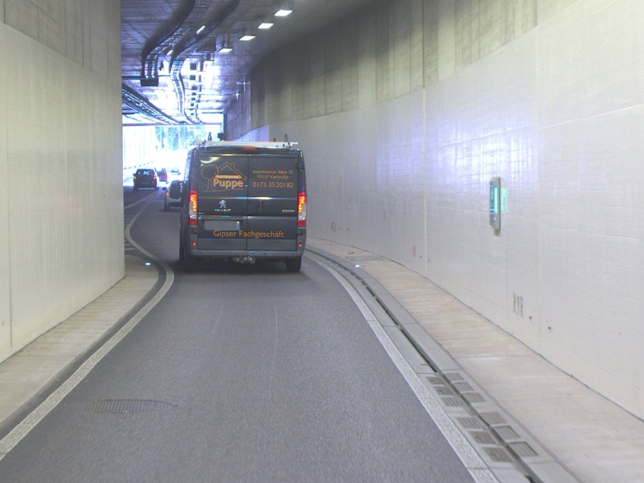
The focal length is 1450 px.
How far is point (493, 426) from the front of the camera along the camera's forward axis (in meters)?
9.95

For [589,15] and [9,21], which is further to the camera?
[9,21]

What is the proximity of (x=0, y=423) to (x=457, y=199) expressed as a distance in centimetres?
1169

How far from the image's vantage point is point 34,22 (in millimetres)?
14059

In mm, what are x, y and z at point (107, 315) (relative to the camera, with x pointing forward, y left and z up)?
(17131, 2549, -874)

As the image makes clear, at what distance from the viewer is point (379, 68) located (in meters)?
30.2

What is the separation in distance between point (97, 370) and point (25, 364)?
661 mm

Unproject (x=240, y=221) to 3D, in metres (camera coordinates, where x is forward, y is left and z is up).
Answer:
(23.67, 1.33, 0.33)

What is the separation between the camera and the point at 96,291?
18309 millimetres

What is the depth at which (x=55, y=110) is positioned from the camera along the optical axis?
15.2m

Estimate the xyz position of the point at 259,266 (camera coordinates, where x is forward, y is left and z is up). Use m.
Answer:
(23.65, 1.02, -0.40)

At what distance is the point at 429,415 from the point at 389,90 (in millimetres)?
19204

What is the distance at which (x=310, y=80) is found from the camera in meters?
38.5

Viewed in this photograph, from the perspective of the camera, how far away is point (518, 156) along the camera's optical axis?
15.1 m

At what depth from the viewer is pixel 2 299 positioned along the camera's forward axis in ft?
40.6

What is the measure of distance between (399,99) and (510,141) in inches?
492

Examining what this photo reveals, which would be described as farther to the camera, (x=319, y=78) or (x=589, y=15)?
(x=319, y=78)

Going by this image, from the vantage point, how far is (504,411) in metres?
10.5

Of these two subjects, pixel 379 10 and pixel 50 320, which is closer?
pixel 50 320

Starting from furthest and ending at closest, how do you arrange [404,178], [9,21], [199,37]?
1. [199,37]
2. [404,178]
3. [9,21]

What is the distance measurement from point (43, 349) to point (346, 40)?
21.2m

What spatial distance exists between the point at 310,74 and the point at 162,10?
817cm

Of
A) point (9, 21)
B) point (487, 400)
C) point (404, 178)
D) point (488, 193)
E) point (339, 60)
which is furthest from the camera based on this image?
point (339, 60)
